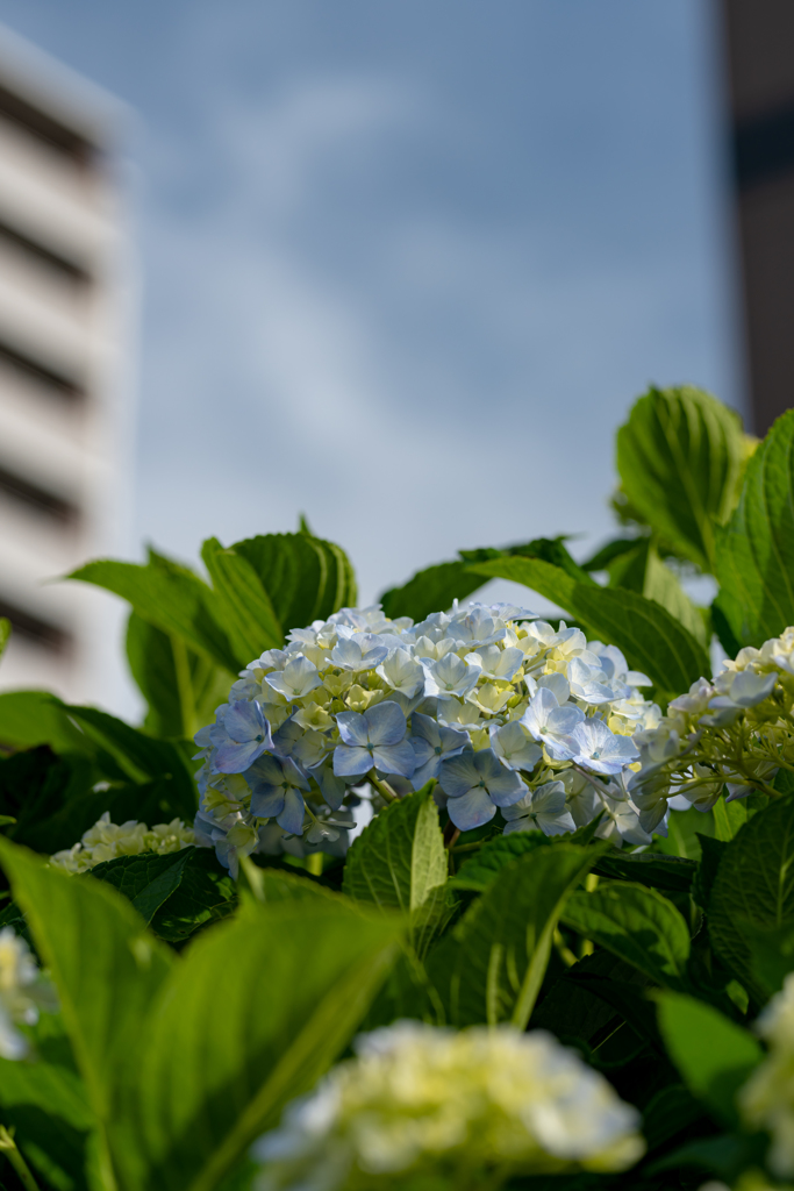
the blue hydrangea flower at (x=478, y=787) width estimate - 0.026 m.
